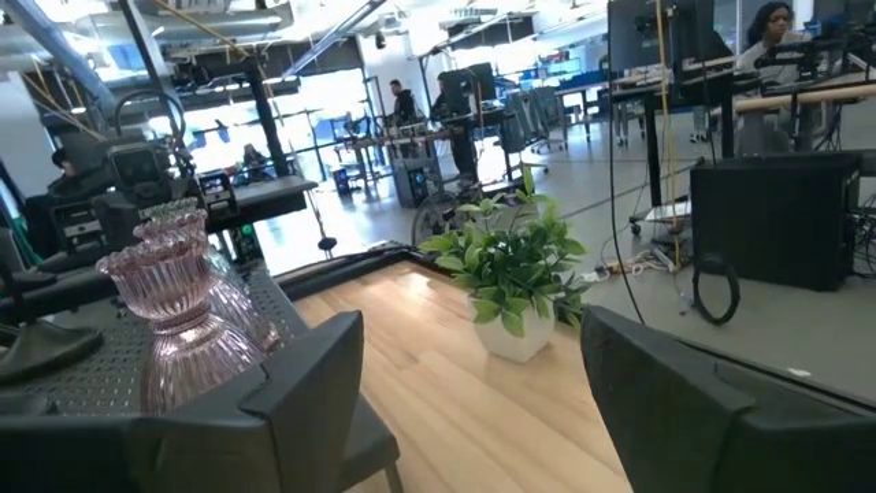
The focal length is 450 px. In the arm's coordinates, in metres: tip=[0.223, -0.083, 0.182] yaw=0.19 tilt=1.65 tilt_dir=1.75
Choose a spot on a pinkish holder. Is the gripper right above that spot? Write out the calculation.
Pinkish holder: pixel (173, 315)
Going straight down, the gripper lands: below the image
Gap right in the image ≈ -0.117 m
Gap up in the image ≈ 0.062 m
Image right, in the arm's axes = (cos(yaw), sin(yaw)) = (cos(0.19), sin(0.19)) = (0.982, 0.189)
Image up, in the arm's axes = (-sin(yaw), cos(yaw)) = (-0.189, 0.982)
Move = gap right * image right + gap up * image up = -0.117 * (0.982, 0.189) + 0.062 * (-0.189, 0.982) = (-0.127, 0.039) m
New position = tip + move = (0.223, -0.083) + (-0.127, 0.039) = (0.096, -0.044) m
Distance to move = sqrt((-0.127)^2 + 0.039^2) = 0.133 m
Lined up (within 0.02 m)? 0.133 >= 0.02, so no
